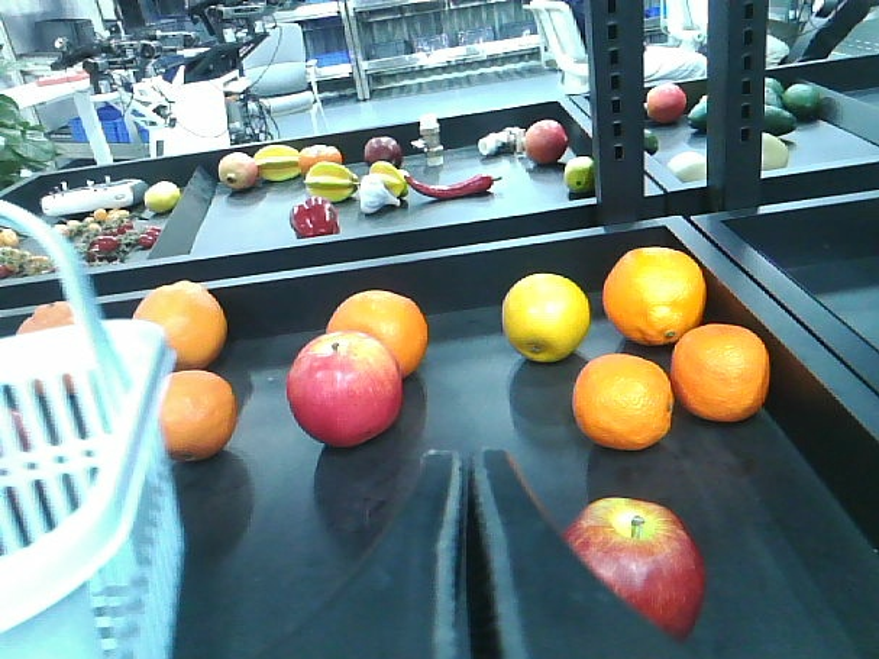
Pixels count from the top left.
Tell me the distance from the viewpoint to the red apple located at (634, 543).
~14.3 inches
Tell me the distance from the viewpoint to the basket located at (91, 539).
~9.6 inches
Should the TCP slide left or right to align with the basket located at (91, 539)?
left
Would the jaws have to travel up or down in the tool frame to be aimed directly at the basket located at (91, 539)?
down
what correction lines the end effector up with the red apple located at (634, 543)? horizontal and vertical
right: 3.4 inches / down: 6.3 inches
